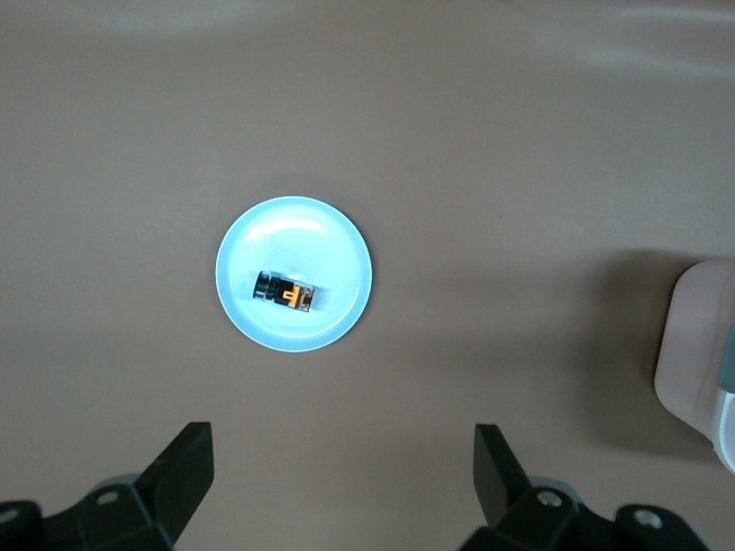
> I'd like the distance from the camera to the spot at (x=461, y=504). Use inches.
22.4 in
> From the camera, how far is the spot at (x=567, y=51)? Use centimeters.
52.7 cm
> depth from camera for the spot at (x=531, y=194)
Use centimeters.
54.0 cm
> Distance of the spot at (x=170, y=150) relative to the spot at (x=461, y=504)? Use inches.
22.6 in
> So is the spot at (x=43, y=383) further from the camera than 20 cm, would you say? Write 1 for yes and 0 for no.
1
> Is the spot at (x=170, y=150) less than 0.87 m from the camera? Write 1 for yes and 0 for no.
1
